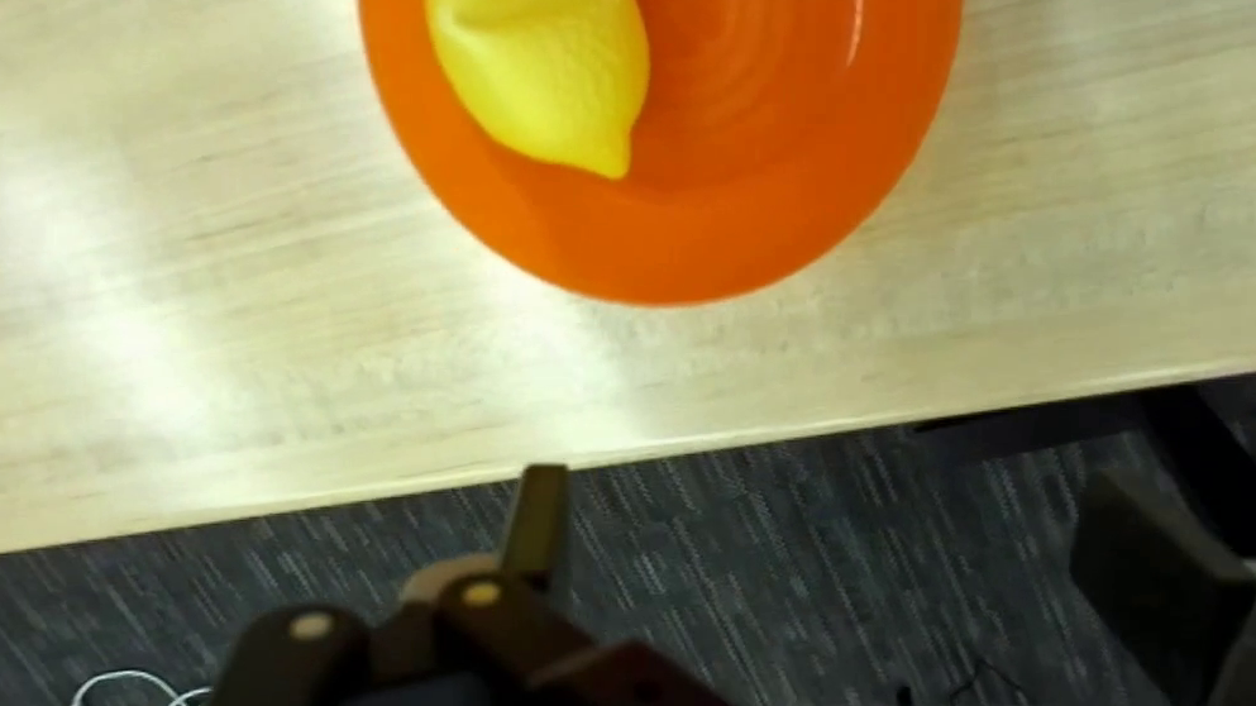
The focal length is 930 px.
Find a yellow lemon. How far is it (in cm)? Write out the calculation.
Position in the image: (540, 55)
Endpoints: (438, 60), (649, 60)
Apparent size = 649 − 438 = 211 px
True size ≈ 4.4 cm
Depth = focal length × true size ÷ apparent size = 930 × 4.4 ÷ 211 = 19.4 cm
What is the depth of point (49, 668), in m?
1.882
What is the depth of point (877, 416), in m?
0.253
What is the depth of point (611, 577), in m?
1.545
